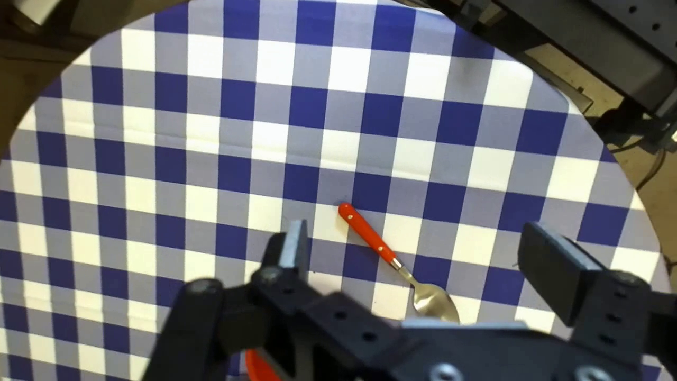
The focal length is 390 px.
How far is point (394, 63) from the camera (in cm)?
40.3
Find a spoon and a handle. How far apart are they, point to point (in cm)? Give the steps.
Spoon: pixel (433, 305), depth ≈ 45.3 cm
Handle: pixel (349, 213), depth ≈ 43.7 cm
Difference across the image ≈ 14.7 cm
Depth difference = 45.3 − 43.7 = 1.6 cm
Total distance = √(difference across the image² + depth difference²) = √(14.7² + 1.6²) = 14.8 cm
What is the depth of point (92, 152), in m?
0.481
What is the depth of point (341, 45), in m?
0.407
